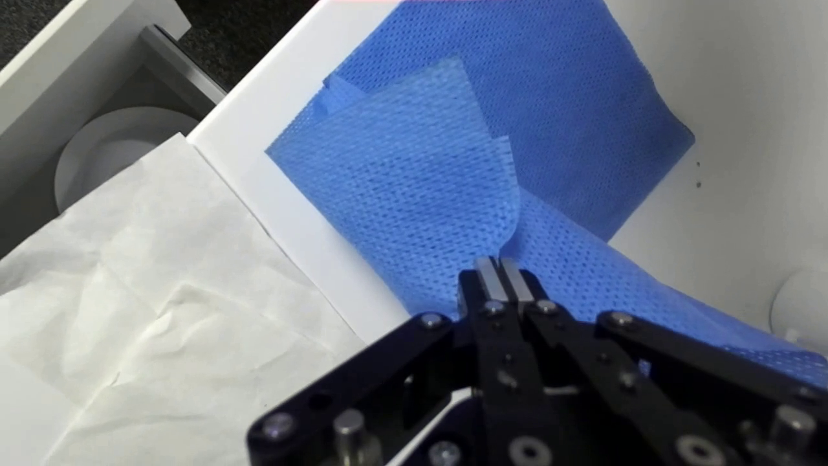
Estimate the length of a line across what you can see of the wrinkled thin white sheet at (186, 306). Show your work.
Actual span ~ 15.4 cm
Opposite edges: (72, 403), (269, 237)
Span in the image = sqrt((269 - 72)**2 + (403 - 237)**2) = 258 px
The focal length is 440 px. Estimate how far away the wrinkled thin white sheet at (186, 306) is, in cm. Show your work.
Depth = focal length * actual span / span in the image = 440 * 15.4 / 258 = 26.3 cm
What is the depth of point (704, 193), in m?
0.386
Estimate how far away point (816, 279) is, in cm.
44.4
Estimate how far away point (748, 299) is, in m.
0.429
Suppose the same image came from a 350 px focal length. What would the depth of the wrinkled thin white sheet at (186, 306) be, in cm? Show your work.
Depth = focal length * actual span / span in the image = 350 * 15.4 / 258 = 20.9 cm
